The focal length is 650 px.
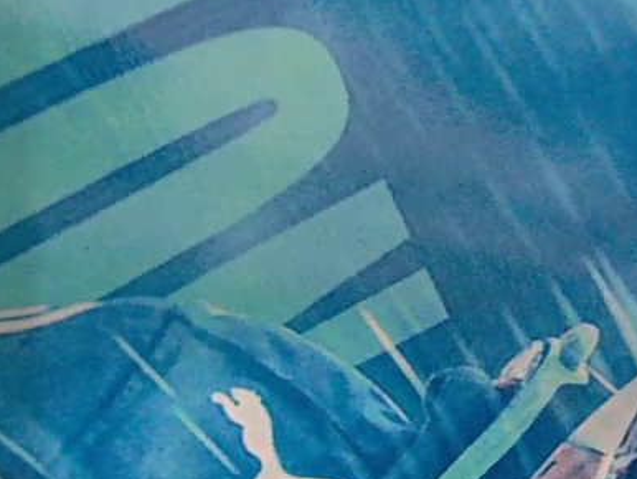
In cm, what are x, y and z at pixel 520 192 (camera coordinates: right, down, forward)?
(3.5, -0.8, 11.1)

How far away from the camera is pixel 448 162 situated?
0.348 ft

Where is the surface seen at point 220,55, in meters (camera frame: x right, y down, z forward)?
(-0.013, -0.025, 0.090)

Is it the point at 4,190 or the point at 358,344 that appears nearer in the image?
the point at 4,190

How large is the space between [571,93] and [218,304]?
2.73 inches

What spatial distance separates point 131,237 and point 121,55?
2.3cm

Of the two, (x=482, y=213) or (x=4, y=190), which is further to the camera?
(x=482, y=213)

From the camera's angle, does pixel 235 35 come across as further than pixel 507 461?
No

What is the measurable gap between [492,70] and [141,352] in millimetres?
70

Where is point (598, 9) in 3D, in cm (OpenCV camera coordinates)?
(4.7, -3.9, 11.1)

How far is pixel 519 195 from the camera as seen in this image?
11.1cm

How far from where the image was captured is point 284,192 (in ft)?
0.320

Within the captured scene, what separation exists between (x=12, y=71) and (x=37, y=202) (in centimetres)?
1.6

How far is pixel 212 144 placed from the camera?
92 mm

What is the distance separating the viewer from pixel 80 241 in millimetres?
87

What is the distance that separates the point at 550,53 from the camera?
10.9 cm

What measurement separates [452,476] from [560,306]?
0.118 feet

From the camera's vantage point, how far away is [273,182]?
3.80 inches

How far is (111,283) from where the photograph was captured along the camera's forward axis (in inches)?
3.54

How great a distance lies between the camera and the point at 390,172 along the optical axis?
0.337ft

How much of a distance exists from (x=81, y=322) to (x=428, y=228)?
55mm
